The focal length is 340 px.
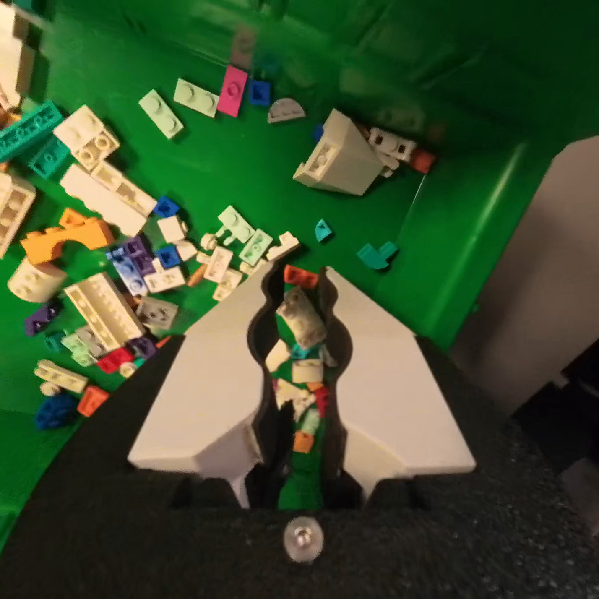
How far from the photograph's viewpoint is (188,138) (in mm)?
140

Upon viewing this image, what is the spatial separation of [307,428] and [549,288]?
0.161 meters

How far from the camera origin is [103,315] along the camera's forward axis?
147mm

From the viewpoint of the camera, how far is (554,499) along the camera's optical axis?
5.8 centimetres

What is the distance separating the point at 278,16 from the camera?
0.299 ft

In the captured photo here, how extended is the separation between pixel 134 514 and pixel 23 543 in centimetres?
1.6

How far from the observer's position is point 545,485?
0.197 ft

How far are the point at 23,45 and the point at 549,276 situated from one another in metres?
0.258

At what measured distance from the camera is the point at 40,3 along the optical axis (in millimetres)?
120

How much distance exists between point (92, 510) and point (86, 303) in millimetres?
111

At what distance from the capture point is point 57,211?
0.143 m

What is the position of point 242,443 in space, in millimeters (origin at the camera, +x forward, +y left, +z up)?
(68, 12, -29)

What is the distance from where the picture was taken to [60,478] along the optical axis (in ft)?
0.197

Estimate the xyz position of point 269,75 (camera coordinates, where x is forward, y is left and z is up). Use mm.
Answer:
(130, 12, 85)

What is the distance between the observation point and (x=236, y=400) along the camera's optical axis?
2.97 inches

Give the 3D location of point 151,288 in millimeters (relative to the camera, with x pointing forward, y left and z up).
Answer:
(155, 68, 4)
